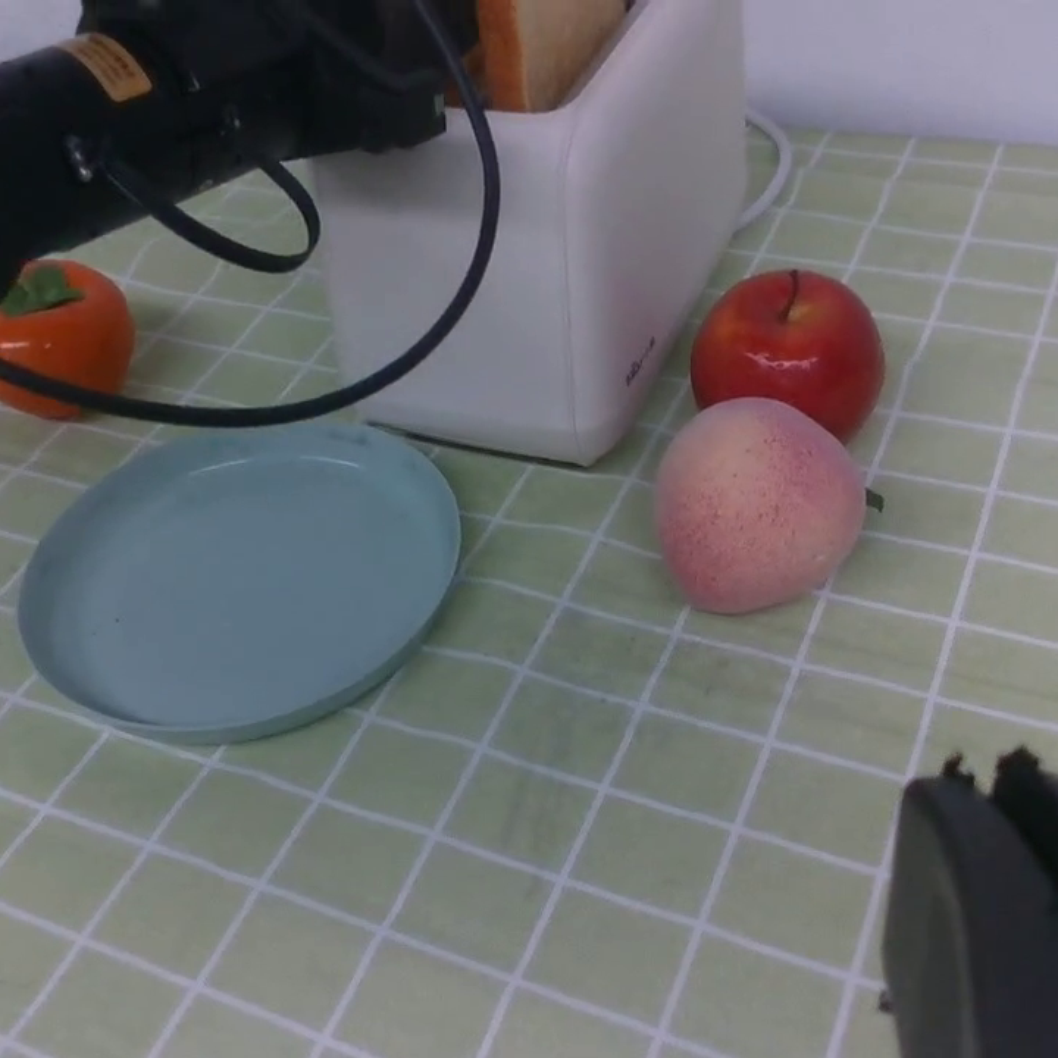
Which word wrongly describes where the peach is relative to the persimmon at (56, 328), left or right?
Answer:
left
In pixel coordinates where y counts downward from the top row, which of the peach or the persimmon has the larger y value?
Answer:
the peach
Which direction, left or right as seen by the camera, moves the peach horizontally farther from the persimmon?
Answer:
right
